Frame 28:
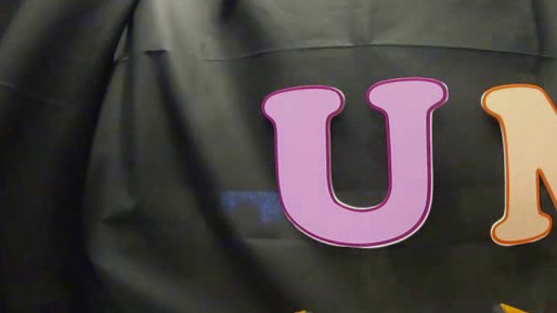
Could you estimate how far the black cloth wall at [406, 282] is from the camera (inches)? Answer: 20.5 inches.
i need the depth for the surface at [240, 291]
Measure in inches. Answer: 24.6 inches.
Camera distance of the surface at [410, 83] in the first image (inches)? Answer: 20.3 inches.
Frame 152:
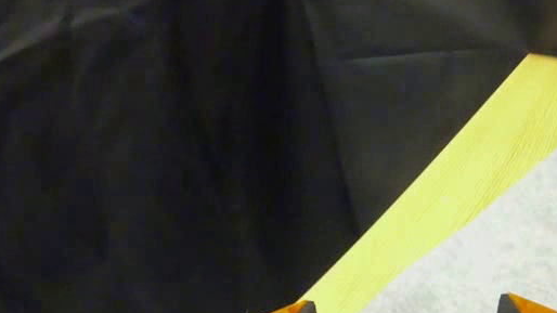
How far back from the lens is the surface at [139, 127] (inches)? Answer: 15.1 inches.
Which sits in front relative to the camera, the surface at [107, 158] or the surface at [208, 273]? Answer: The surface at [107, 158].
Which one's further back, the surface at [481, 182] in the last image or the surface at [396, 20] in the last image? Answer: The surface at [396, 20] in the last image.
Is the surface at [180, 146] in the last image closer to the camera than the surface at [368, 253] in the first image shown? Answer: Yes.
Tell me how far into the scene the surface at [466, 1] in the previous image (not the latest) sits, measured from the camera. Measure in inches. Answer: 20.6 inches.
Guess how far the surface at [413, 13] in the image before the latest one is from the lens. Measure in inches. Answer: 21.8 inches.
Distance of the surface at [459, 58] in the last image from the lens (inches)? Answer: 21.4 inches.
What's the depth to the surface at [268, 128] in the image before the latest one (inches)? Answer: 24.5 inches.
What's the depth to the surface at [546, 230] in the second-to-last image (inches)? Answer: 16.6 inches.
